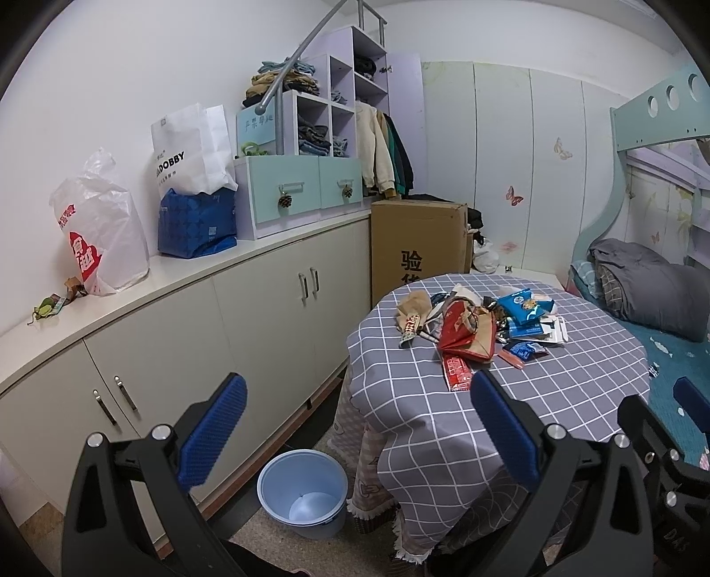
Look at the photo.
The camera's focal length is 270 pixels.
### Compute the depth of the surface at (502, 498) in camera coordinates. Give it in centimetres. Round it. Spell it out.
Twenty-three centimetres.

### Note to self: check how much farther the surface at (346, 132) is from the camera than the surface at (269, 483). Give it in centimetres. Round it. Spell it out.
Sixty-eight centimetres.

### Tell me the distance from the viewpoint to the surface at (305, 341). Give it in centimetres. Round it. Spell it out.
One hundred seven centimetres.

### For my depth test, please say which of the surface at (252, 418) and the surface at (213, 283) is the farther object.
The surface at (252, 418).

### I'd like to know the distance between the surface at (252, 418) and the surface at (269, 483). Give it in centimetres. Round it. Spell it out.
Twenty-seven centimetres.

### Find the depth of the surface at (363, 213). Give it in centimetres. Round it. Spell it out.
One hundred thirty-five centimetres.

